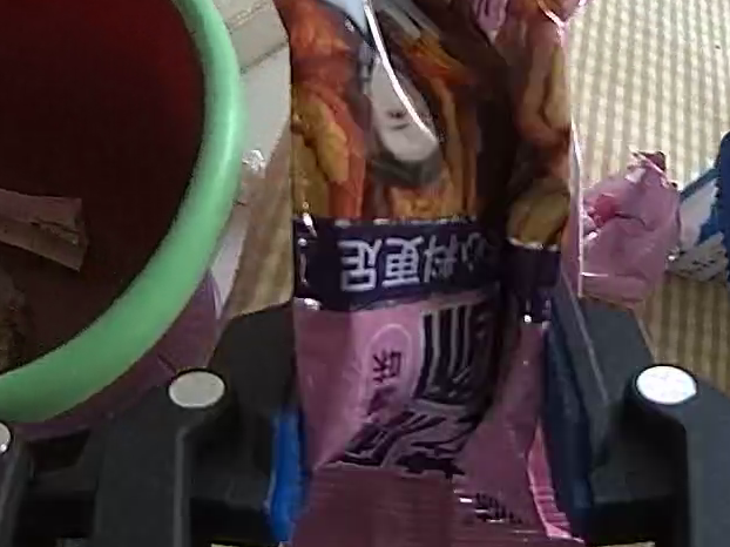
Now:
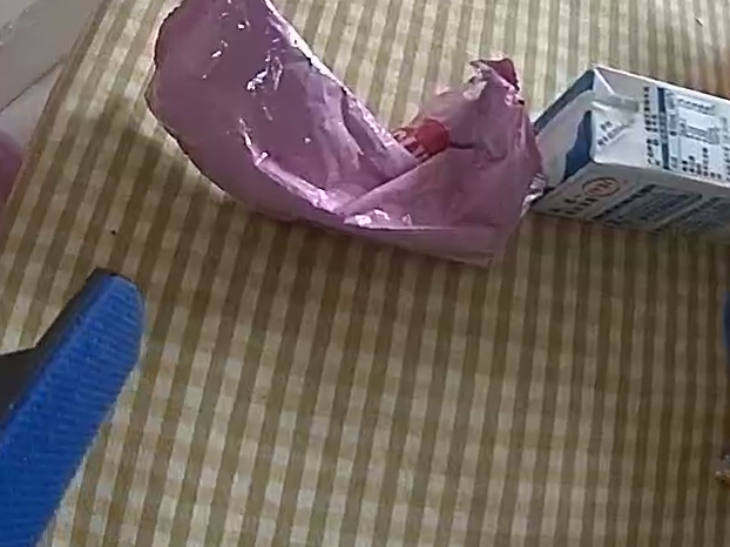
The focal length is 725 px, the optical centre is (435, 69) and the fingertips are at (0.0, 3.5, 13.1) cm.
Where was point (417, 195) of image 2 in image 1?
[592, 251]
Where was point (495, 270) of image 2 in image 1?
[640, 314]
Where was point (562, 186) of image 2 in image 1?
[694, 250]
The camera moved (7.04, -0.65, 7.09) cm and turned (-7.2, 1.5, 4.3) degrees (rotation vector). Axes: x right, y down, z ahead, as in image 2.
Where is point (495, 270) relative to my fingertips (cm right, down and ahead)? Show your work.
Match in image 1: (640, 314)
Lens distortion: too large to triangulate
Depth ≈ 25.4 cm
Right of the camera ≈ 2.2 cm
Down from the camera ≈ 7.3 cm
From the fingertips = (right, down, depth) − fingertips = (2.2, 7.3, 25.4) − (0.0, 3.5, 13.1) = (2.2, 3.8, 12.3) cm
If I closed now, would that point be between the fingertips? no
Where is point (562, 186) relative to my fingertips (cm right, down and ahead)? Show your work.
Match in image 1: (694, 250)
Lens distortion: too large to triangulate
Depth ≈ 24.7 cm
Right of the camera = (x − centre x) × depth / focal length = (562 − 435) × 24.7 / 725 = 4.3 cm
Down from the camera = (y − centre y) × depth / focal length = (186 − 69) × 24.7 / 725 = 4.0 cm
From the fingertips = (right, down, depth) − fingertips = (4.3, 4.0, 24.7) − (0.0, 3.5, 13.1) = (4.3, 0.5, 11.6) cm
If I closed now, would that point be between the fingertips? no
